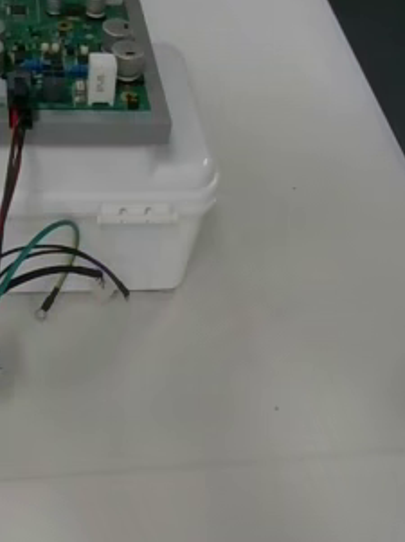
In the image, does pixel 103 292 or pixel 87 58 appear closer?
pixel 87 58

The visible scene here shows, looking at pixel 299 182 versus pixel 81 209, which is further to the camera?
pixel 299 182

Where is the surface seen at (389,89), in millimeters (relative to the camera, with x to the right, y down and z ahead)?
(510, -490, 2064)

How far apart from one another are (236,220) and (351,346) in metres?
0.141

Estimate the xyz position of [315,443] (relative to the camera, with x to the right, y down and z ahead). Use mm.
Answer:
(73, 112, 452)

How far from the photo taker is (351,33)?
223.2 centimetres

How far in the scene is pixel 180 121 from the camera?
17.96 inches

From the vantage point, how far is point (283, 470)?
434mm

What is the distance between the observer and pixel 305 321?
52.3 centimetres

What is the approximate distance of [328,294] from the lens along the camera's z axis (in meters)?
0.545

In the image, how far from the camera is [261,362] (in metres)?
0.489

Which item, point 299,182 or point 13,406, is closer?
point 13,406

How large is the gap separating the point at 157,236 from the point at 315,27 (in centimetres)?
46.0

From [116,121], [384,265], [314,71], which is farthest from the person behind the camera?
[314,71]

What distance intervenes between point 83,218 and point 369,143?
1.171 ft

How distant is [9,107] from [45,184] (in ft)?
0.155

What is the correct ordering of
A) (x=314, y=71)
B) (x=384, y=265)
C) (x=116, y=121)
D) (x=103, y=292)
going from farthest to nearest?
(x=314, y=71), (x=384, y=265), (x=103, y=292), (x=116, y=121)

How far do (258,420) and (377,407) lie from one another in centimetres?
8.6

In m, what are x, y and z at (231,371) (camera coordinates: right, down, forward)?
(0.019, 0.069, 0.478)

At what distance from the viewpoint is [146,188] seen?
1.378ft

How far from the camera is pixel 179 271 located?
481mm

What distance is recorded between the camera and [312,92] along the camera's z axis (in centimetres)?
72.5

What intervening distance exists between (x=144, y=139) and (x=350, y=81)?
16.23 inches
